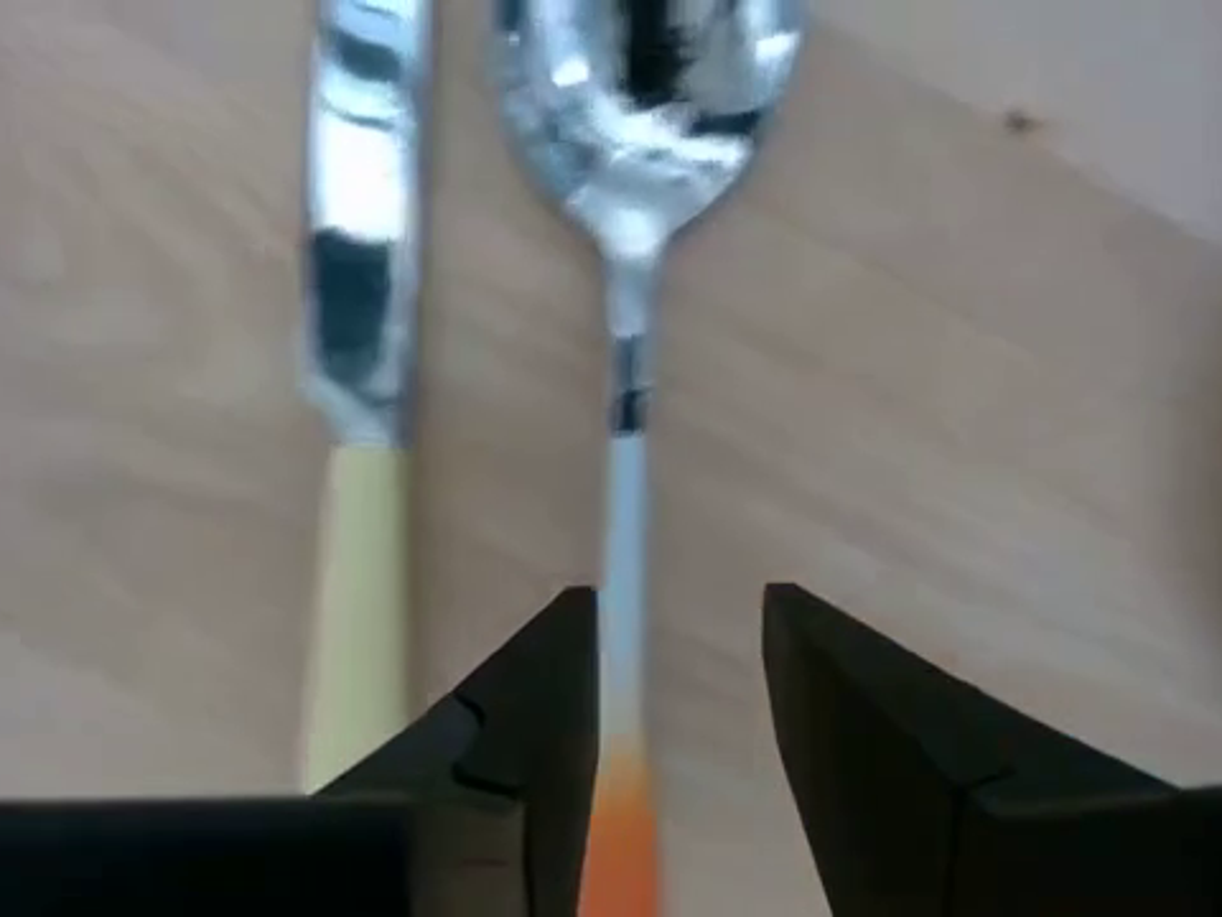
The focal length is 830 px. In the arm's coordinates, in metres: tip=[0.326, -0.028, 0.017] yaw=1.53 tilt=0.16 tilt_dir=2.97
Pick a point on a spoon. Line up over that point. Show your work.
Spoon: pixel (630, 380)
Going straight down, the gripper lands at: (655, 551)
Offset right in the picture ≈ -0.004 m
Offset up in the picture ≈ 0.029 m
Picture right, in the arm's axes = (cos(yaw), sin(yaw)) = (cos(1.53), sin(1.53)) = (0.041, 0.999)
Picture up, in the arm's axes = (-sin(yaw), cos(yaw)) = (-0.999, 0.041)
Move = offset right * picture right + offset up * picture up = -0.004 * (0.041, 0.999) + 0.029 * (-0.999, 0.041) = (-0.029, -0.003) m
Goal = tip + move = (0.326, -0.028) + (-0.029, -0.003) = (0.297, -0.031) m
Length of the move = sqrt((-0.029)^2 + (-0.003)^2) = 0.029 m
Lined up before the move (within 0.02 m)? 0.029 >= 0.02, so no
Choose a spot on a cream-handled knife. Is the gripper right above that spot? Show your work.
Cream-handled knife: pixel (357, 513)
Going straight down, the gripper lands at: (655, 551)
Offset right in the picture ≈ -0.047 m
Offset up in the picture ≈ 0.008 m
Picture right, in the arm's axes = (cos(yaw), sin(yaw)) = (cos(1.53), sin(1.53)) = (0.041, 0.999)
Picture up, in the arm's axes = (-sin(yaw), cos(yaw)) = (-0.999, 0.041)
Move = offset right * picture right + offset up * picture up = -0.047 * (0.041, 0.999) + 0.008 * (-0.999, 0.041) = (-0.010, -0.047) m
Goal = tip + move = (0.326, -0.028) + (-0.010, -0.047) = (0.316, -0.075) m
Length of the move = sqrt((-0.010)^2 + (-0.047)^2) = 0.048 m
Lined up (within 0.02 m)? 0.048 >= 0.02, so no
